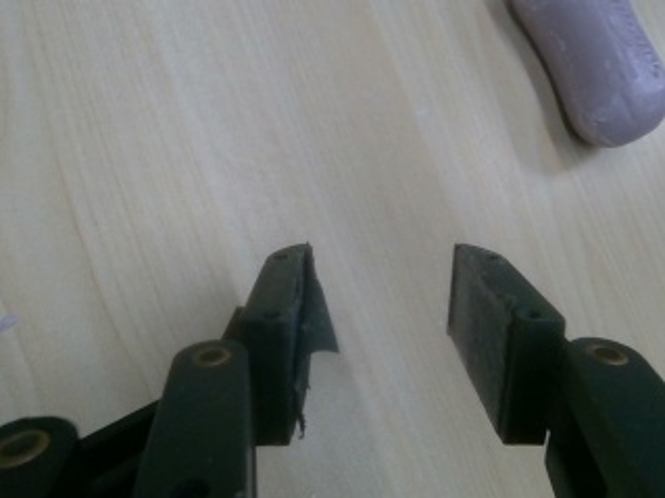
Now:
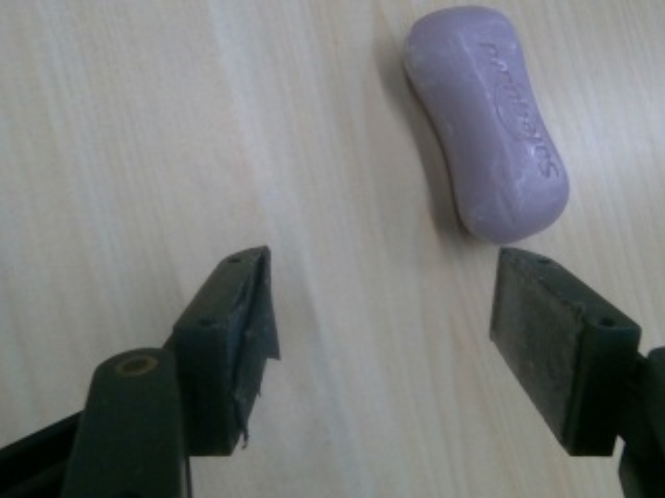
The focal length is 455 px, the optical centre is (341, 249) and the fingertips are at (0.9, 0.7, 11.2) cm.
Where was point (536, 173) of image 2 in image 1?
[647, 75]
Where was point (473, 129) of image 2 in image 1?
[587, 40]
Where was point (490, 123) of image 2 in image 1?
[603, 32]
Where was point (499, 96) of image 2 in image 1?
[607, 8]
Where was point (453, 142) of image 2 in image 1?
[566, 57]
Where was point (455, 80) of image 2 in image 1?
[566, 0]
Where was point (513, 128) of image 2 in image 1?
[624, 35]
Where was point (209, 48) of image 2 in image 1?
out of view
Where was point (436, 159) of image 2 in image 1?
[543, 79]
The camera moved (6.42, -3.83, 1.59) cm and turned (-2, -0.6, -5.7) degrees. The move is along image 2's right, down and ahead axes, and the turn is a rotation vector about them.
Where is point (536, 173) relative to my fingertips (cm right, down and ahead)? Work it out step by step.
In image 1: (647, 75)
Lens distortion: small
Corrected for the turn = (647, 75) rotated by (2, 0.6, 5.7) degrees = (675, 88)
Shift in x = 675 − 536 = 139 px
Pixels from centre = 675 − 341 = 334 px
Depth = (focal length × move right − pixels from centre × move ahead) ÷ shift = (455 × 6.42 − 334 × 1.59) ÷ 139 = (2921.1 − 531.06) ÷ 139 = 2390.04 ÷ 139 = 17.2 cm
Right of the camera = (x − centre x) × depth ÷ focal length = (536 − 341) × 17.2 ÷ 455 = 7.4 cm
Down from the camera = (y − centre y) × depth ÷ focal length = (173 − 249) × 17.2 ÷ 455 = -2.9 cm
From the fingertips = (right, down, depth) − fingertips = (7.4, -2.9, 17.2) − (0.9, 0.7, 11.2) = (6.5, -3.6, 6.0) cm
If I closed now, would that point be between the fingertips? no
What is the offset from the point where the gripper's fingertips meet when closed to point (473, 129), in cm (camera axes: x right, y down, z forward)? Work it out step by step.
In image 1: (587, 40)
Lens distortion: small
Corrected for the turn = (587, 40) rotated by (2, 0.6, 5.7) degrees = (618, 46)
Shift in x = 618 − 473 = 145 px
Pixels from centre = 618 − 341 = 277 px
Depth = (focal length × move right − pixels from centre × move ahead) ÷ shift = (455 × 6.42 − 277 × 1.59) ÷ 145 = (2921.1 − 440.43) ÷ 145 = 2480.67 ÷ 145 = 17.1 cm
Right of the camera = (x − centre x) × depth ÷ focal length = (473 − 341) × 17.1 ÷ 455 = 5.0 cm
Down from the camera = (y − centre y) × depth ÷ focal length = (129 − 249) × 17.1 ÷ 455 = -4.5 cm
From the fingertips = (right, down, depth) − fingertips = (5.0, -4.5, 17.1) − (0.9, 0.7, 11.2) = (4.1, -5.2, 5.9) cm
If I closed now, would that point be between the fingertips? no
